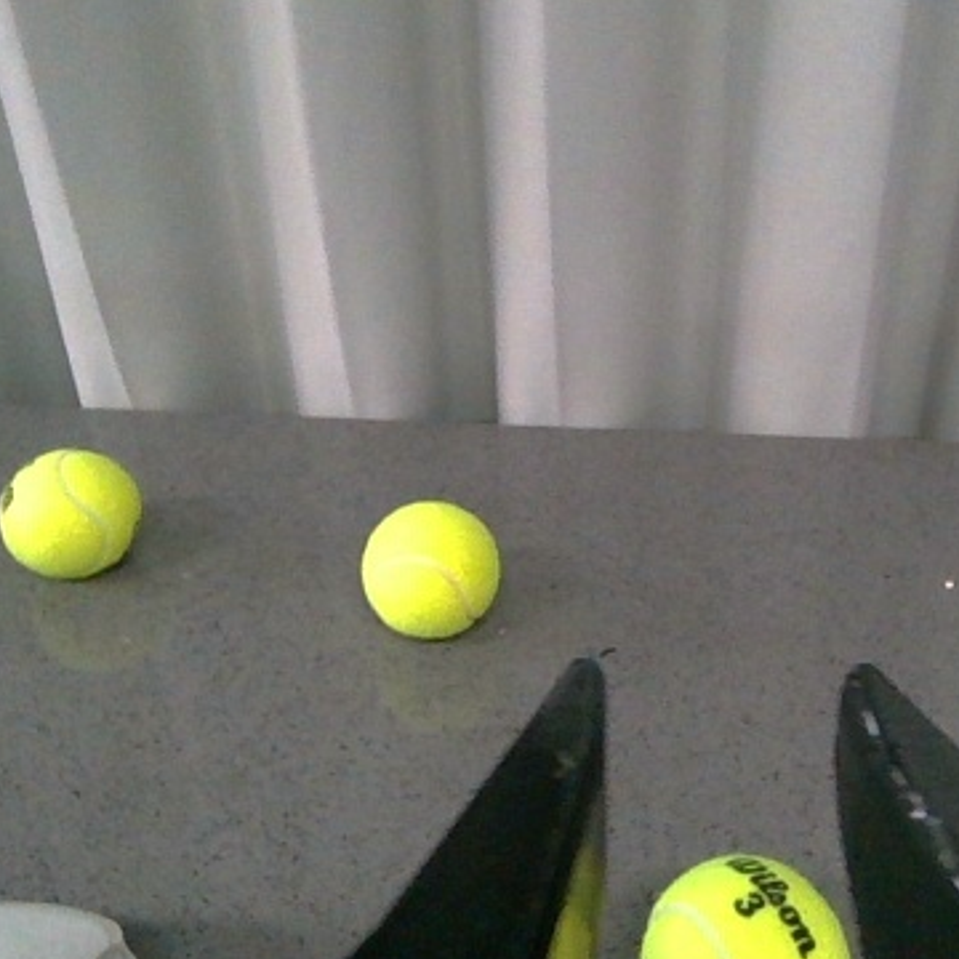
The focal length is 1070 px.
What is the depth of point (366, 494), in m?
0.650
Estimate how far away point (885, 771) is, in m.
0.084
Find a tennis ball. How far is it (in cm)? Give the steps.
Position in the image: (432, 558)
Edges: (363, 570), (499, 570)
Apparent span = 499 - 363 = 136 px
True span ≈ 6.5 cm
Depth = focal length · true span / apparent span = 1070 · 6.5 / 136 = 51.1 cm
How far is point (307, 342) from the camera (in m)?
0.715
